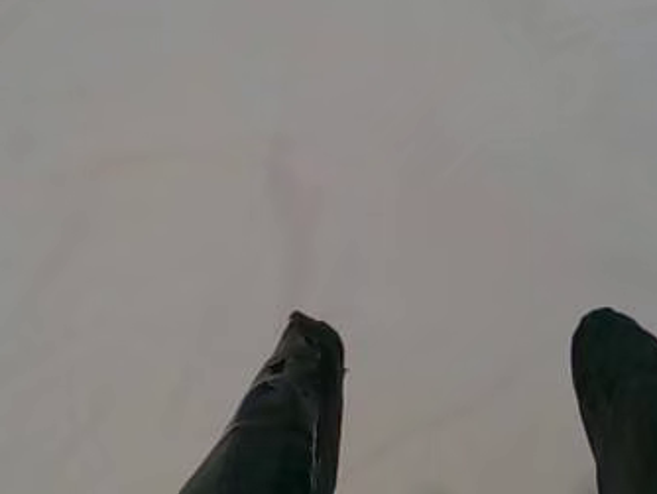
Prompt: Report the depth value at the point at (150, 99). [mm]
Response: ~390 millimetres.

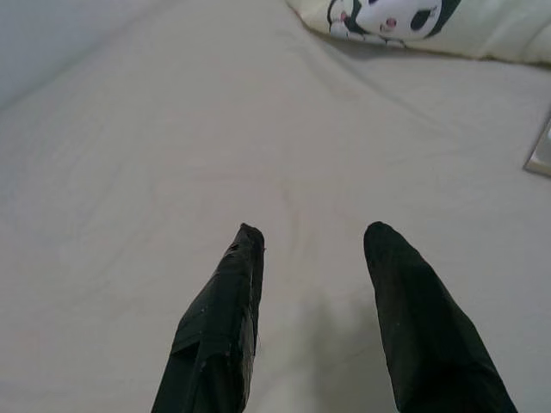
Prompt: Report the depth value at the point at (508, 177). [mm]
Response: ~320 millimetres.

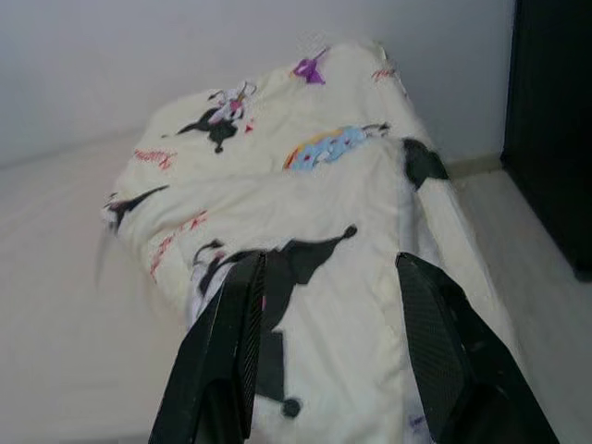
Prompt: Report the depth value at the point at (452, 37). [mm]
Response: ~931 millimetres.

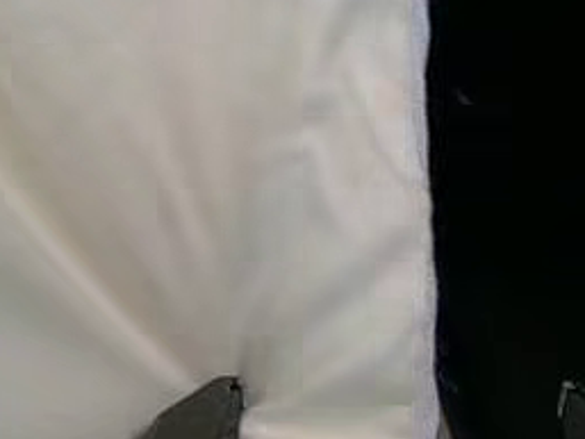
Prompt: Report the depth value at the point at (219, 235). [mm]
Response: ~120 millimetres.

